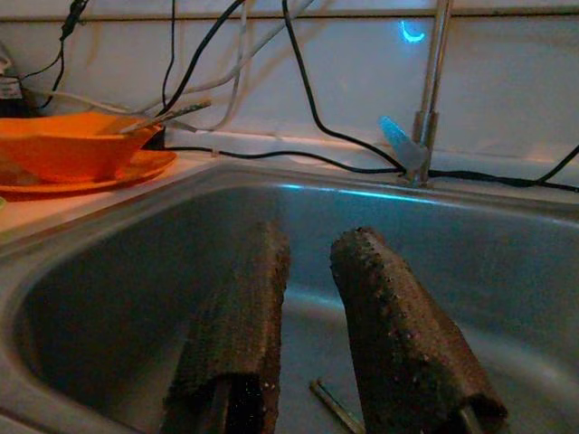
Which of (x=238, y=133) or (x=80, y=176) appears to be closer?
(x=80, y=176)

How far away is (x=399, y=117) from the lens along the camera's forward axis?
0.470 m

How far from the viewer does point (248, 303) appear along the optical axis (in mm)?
66

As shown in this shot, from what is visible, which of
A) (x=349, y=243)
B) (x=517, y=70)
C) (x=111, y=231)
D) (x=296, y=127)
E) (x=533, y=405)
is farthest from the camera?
(x=296, y=127)

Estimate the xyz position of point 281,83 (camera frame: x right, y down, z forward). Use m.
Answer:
(-0.007, -0.182, 0.508)

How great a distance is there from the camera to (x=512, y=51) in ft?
1.343

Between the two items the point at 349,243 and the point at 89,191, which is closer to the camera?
the point at 349,243

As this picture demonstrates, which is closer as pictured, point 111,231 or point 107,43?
point 111,231

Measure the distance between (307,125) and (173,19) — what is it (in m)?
0.238

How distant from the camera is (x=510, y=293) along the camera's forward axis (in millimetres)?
386

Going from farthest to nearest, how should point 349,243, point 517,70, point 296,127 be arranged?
point 296,127 > point 517,70 > point 349,243

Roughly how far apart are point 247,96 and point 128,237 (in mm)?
302

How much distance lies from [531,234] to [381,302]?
0.377 m

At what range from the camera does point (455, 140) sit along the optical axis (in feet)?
1.521

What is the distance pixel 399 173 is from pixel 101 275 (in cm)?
36.2

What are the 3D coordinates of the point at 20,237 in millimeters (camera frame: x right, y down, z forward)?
(-195, 17, 265)

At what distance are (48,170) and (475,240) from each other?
45.1 centimetres

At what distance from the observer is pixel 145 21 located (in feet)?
1.749

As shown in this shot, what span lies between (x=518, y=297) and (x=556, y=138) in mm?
196

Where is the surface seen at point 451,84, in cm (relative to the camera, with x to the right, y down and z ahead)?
(20.1, -15.8, 44.0)

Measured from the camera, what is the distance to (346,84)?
0.478 meters

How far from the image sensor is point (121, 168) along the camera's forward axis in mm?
416

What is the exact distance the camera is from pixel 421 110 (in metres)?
0.420
